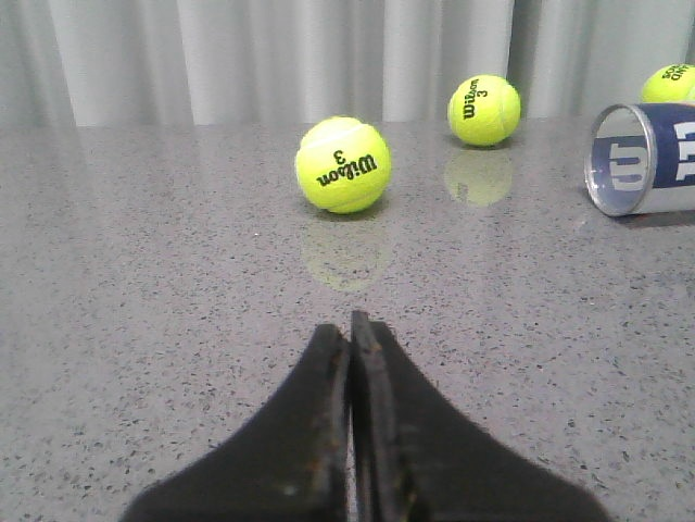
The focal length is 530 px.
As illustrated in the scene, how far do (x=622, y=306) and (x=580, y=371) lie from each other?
63mm

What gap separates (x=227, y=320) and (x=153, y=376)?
0.046 m

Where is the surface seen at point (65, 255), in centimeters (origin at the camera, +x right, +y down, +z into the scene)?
(-17.5, 1.0, 33.4)

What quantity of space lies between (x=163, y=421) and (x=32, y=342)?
94 millimetres

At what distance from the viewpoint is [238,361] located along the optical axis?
0.234 meters

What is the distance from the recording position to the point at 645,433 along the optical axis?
0.636 ft

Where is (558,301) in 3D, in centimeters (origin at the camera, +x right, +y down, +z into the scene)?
(10.7, 3.2, 27.3)

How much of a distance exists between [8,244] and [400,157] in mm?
320

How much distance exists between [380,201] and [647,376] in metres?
0.221

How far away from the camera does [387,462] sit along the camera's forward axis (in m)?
0.063

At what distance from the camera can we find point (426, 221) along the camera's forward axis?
0.367m

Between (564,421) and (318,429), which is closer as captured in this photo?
(318,429)

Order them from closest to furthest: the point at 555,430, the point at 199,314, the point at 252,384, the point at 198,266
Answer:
the point at 555,430 → the point at 252,384 → the point at 199,314 → the point at 198,266

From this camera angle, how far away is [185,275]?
305 mm

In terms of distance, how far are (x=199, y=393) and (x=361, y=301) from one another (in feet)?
0.309

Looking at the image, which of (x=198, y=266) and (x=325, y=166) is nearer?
(x=198, y=266)

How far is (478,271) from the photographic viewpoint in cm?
30.3

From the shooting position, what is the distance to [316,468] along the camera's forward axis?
62mm

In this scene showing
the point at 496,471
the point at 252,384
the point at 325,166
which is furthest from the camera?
the point at 325,166

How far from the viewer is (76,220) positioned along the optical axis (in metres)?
0.384

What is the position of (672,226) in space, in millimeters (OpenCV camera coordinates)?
(209, -8, 348)

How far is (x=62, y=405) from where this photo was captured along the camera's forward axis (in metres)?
0.214

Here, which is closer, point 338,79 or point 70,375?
point 70,375
